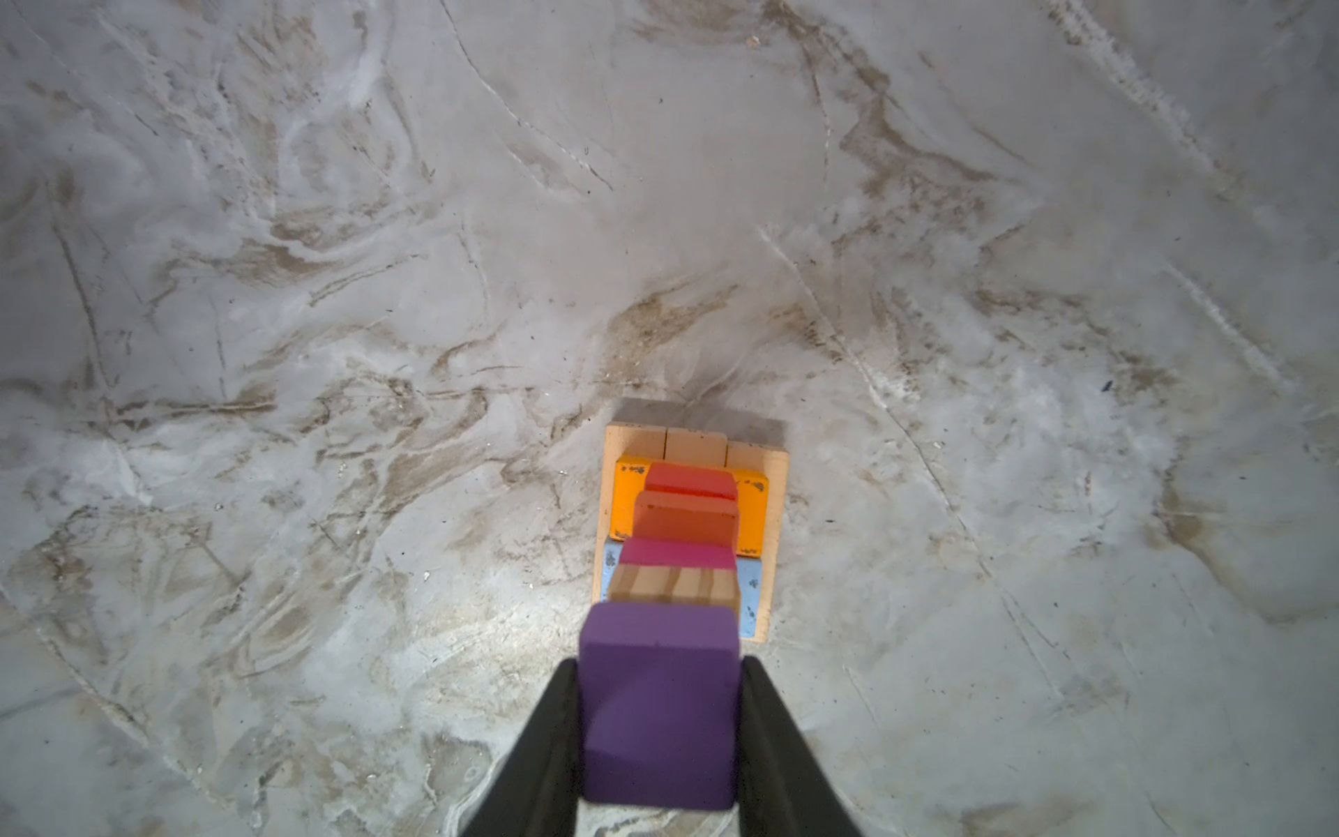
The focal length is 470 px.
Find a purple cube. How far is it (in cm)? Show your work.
Location: (657, 667)
Edges: (581, 702), (737, 709)
Apparent span = √((737 − 581)² + (709 − 702)²) = 156 px
Physical span ≈ 2.7 cm
Depth = focal length × physical span / apparent span = 470 × 2.7 / 156 = 8.1 cm
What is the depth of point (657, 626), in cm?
8.8
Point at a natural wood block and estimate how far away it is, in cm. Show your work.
Location: (653, 585)
Edges: (613, 577), (739, 595)
Apparent span = √((739 − 613)² + (595 − 577)²) = 127 px
Physical span ≈ 2.9 cm
Depth = focal length × physical span / apparent span = 470 × 2.9 / 127 = 10.7 cm
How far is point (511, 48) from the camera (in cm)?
19.4
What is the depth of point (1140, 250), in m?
0.18
